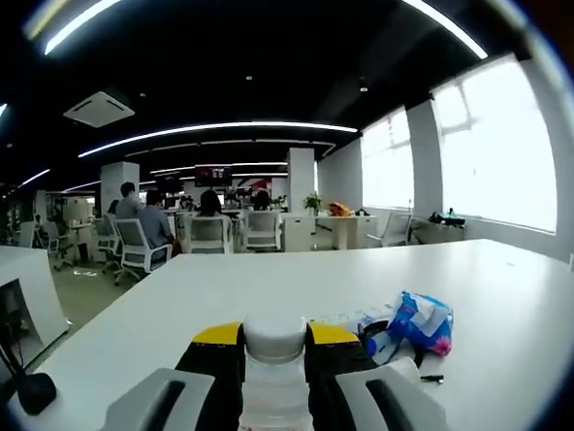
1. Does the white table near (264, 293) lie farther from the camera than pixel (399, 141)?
nope
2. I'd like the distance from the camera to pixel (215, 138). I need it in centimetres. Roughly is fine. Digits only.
528
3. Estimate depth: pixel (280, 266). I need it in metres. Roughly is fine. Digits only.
0.78
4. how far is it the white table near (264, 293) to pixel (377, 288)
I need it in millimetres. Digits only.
337
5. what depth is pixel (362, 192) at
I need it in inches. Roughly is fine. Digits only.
192
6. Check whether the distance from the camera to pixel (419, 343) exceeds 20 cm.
yep
